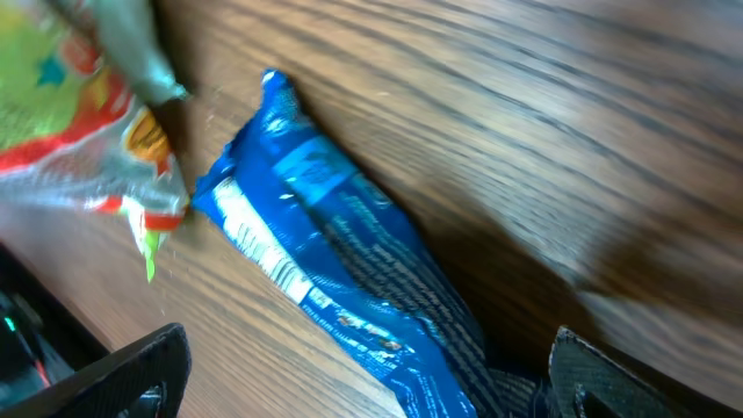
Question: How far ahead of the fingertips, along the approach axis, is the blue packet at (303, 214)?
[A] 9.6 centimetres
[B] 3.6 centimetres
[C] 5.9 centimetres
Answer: [B] 3.6 centimetres

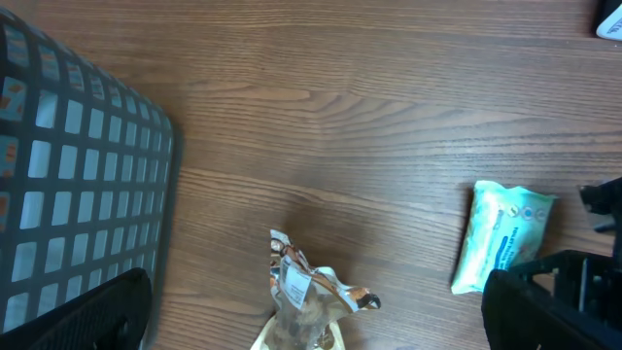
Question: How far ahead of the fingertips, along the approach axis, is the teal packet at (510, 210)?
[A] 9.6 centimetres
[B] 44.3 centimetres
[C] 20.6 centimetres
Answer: [C] 20.6 centimetres

